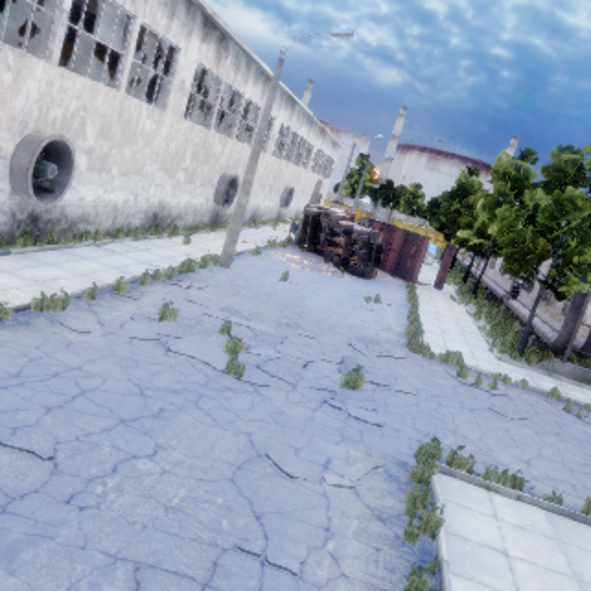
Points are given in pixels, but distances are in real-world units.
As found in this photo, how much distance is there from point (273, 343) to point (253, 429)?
5.41m

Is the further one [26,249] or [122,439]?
[26,249]

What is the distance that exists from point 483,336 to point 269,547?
20.6 m

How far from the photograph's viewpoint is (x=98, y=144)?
2053cm

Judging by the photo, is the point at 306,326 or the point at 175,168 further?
the point at 175,168

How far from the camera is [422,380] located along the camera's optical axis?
1630 centimetres

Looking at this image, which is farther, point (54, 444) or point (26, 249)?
point (26, 249)

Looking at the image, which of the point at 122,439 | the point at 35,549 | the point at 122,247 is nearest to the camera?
the point at 35,549

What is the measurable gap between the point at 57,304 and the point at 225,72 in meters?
20.3

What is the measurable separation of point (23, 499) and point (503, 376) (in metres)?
15.3

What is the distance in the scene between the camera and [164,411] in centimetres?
996

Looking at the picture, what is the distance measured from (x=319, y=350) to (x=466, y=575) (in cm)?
871

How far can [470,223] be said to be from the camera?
35.8m

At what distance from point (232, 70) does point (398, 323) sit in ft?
54.2

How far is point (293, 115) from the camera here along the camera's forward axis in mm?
46580

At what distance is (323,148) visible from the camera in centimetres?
6465

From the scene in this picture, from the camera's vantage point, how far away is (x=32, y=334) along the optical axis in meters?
11.6

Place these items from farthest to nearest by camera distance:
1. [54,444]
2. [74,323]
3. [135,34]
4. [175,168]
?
[175,168]
[135,34]
[74,323]
[54,444]

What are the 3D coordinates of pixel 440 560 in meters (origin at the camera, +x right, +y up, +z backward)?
(1.92, -3.45, -7.78)

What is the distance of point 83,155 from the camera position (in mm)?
19889

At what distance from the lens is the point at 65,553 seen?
6.19 m

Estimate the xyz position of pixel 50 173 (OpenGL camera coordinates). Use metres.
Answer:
(-7.12, 3.58, -17.30)

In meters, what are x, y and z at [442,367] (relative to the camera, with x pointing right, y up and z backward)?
(4.64, -2.21, -18.41)
